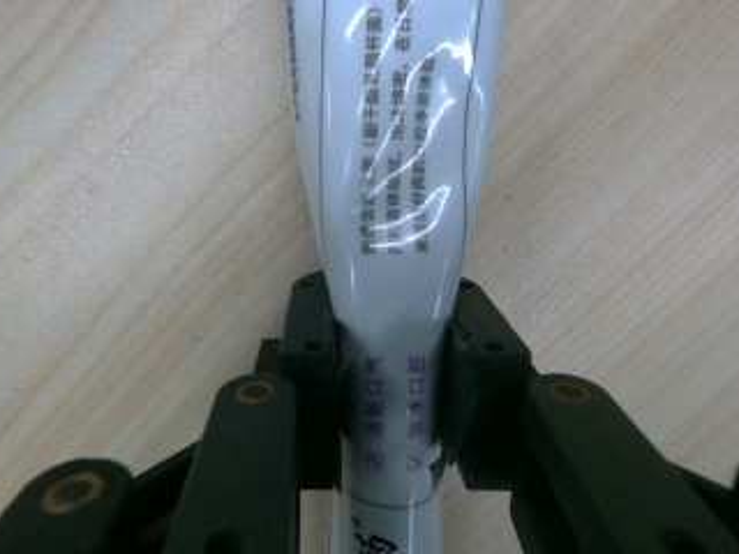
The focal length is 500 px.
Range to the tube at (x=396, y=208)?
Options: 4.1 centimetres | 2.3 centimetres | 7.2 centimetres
7.2 centimetres
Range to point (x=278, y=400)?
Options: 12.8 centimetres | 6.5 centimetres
6.5 centimetres
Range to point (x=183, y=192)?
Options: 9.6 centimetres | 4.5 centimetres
9.6 centimetres
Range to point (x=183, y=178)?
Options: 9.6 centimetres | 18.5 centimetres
9.6 centimetres
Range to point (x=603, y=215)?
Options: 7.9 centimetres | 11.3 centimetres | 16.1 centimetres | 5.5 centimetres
11.3 centimetres
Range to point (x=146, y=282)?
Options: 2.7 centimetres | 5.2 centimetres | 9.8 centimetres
9.8 centimetres
